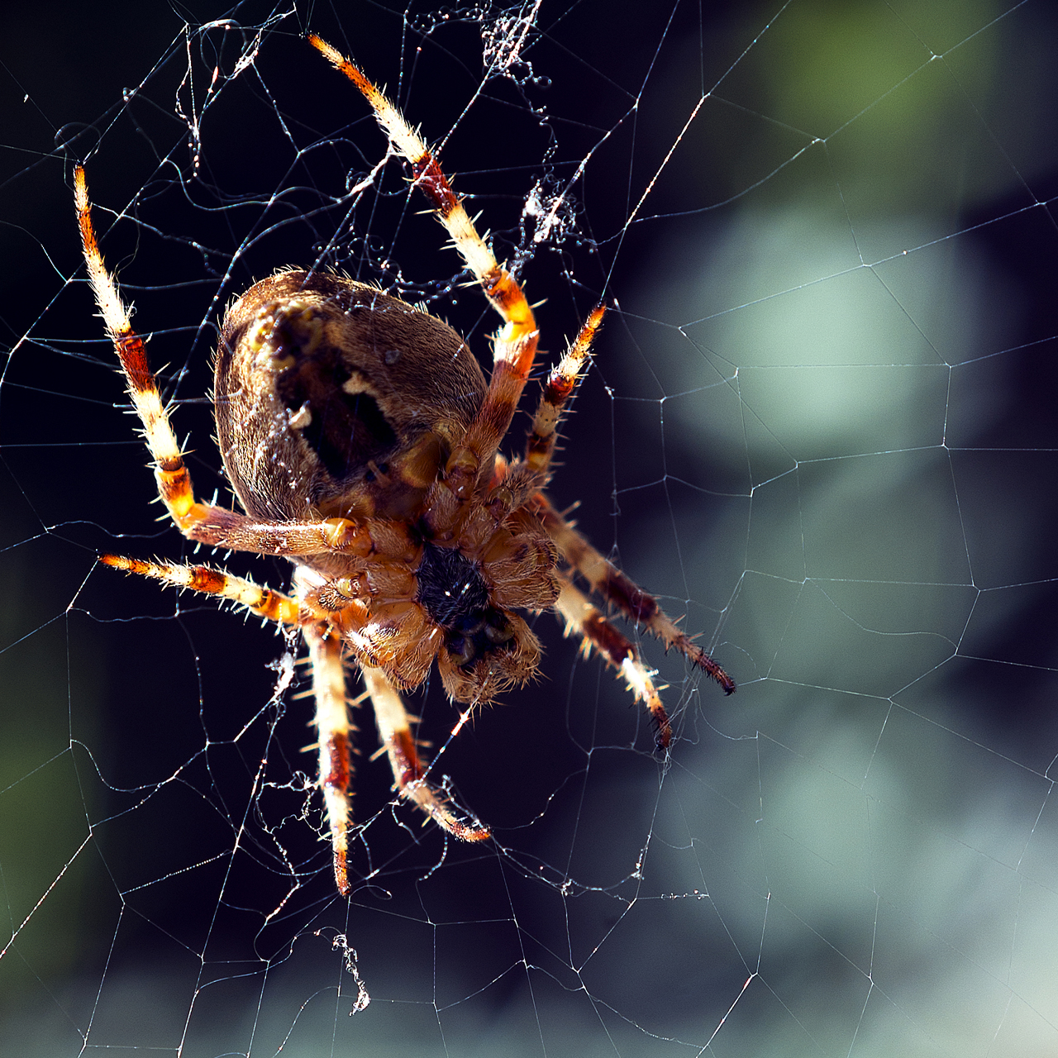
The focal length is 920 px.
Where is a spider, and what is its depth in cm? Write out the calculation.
Position in the image: (392, 492)
Opposite edges: (309, 35), (487, 835)
Span in the image = sqrt((487 - 309)^2 + (835 - 35)^2) = 820 px
Physical span: about 2.4 cm
Distance = focal length * physical span / span in the image = 920 * 2.4 / 820 = 2.7 cm
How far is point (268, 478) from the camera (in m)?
0.026
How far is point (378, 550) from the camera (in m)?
0.027
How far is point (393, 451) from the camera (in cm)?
2.6
